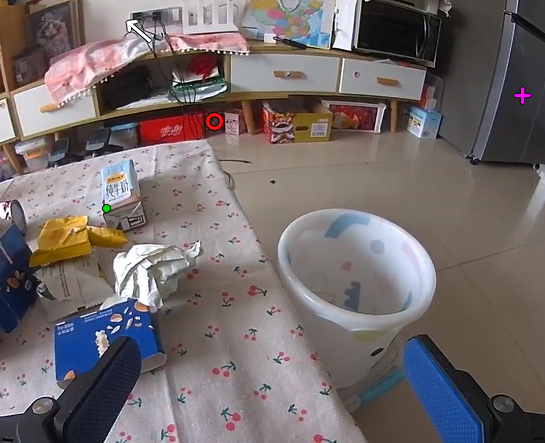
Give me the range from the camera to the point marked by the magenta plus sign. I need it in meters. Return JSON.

{"estimate_m": 1.115}

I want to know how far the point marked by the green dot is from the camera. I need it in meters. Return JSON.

{"estimate_m": 0.322}

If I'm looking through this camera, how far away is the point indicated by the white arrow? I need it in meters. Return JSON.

{"estimate_m": 1.111}

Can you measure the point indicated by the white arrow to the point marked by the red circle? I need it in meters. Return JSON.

{"estimate_m": 0.643}

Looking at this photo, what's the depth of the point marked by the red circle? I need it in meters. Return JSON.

{"estimate_m": 1.349}

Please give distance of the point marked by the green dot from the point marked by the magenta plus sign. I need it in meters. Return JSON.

{"estimate_m": 1.751}

